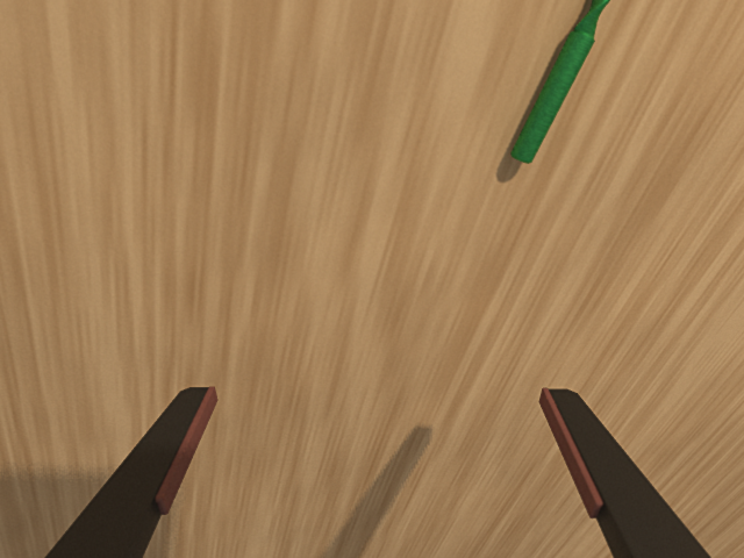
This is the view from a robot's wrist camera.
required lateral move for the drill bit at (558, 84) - right
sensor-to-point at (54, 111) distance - 87 mm
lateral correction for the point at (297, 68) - left
